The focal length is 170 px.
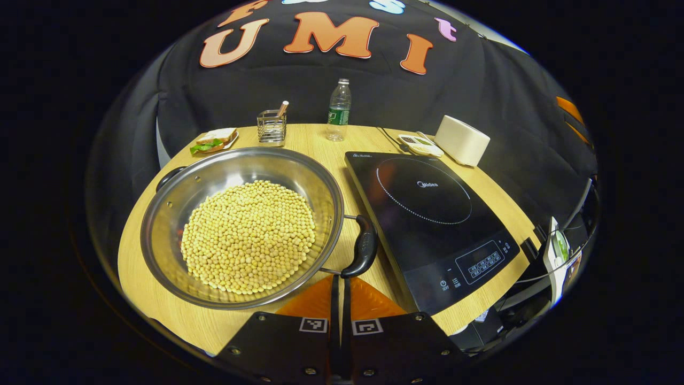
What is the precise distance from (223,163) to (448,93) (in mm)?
1040

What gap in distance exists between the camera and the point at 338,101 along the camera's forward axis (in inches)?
17.33

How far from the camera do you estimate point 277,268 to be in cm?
17.8

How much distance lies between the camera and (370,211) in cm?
23.9

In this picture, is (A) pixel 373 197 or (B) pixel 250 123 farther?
(B) pixel 250 123

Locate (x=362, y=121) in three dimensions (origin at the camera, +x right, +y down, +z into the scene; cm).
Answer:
(10.3, -41.0, 75.5)

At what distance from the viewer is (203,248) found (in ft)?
0.56

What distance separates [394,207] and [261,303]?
21.8cm

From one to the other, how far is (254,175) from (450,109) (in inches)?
40.11

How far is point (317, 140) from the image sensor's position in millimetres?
515

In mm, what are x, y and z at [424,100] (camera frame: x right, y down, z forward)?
(425, -556, 675)

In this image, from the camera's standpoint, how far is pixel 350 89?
0.62 metres

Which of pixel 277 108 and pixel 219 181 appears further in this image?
pixel 277 108

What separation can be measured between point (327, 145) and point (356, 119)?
373 millimetres

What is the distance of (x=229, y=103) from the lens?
0.56m

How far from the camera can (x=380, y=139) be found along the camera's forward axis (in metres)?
0.58

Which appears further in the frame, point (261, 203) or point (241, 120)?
point (241, 120)
